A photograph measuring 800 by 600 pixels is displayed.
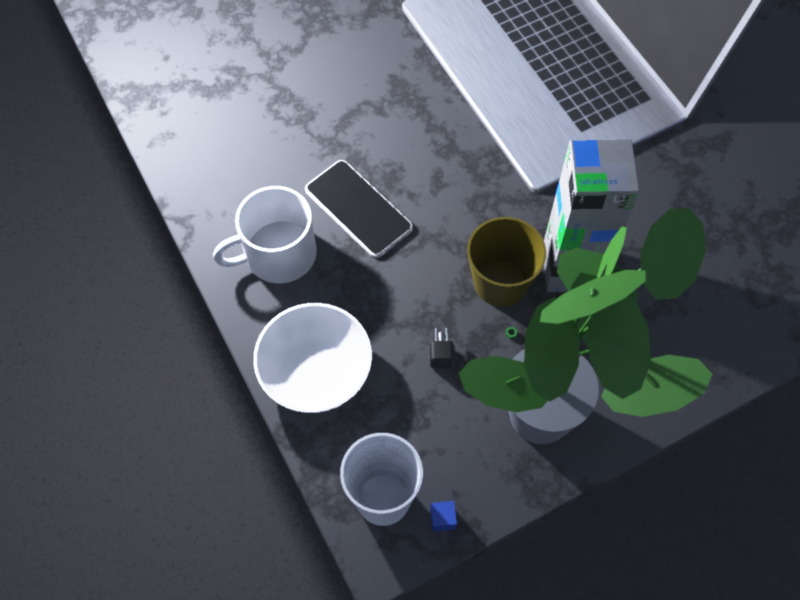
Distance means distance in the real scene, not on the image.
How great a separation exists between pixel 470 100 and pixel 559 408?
1.568 feet

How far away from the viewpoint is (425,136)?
4.332 ft

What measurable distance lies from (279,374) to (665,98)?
2.082 ft

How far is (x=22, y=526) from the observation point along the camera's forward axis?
70.26 inches

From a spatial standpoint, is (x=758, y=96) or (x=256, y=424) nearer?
(x=758, y=96)

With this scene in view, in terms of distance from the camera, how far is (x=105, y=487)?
5.956 feet

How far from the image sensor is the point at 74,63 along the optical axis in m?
2.241

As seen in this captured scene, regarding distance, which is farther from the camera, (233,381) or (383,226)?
(233,381)

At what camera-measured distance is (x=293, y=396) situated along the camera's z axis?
1.152 metres

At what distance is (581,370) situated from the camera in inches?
42.35

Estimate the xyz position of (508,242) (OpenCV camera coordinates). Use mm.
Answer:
(131, -70, 1203)

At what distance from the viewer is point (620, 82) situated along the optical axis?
1.342 meters

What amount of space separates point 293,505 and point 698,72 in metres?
1.025

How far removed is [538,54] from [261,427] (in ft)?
2.908

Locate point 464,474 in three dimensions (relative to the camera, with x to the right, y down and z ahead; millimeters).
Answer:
(73, 197, 1120)

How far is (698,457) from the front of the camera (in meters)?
1.837

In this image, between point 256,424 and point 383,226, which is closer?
point 383,226

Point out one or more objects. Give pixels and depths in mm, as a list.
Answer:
- cup [381,477]: 1114 mm
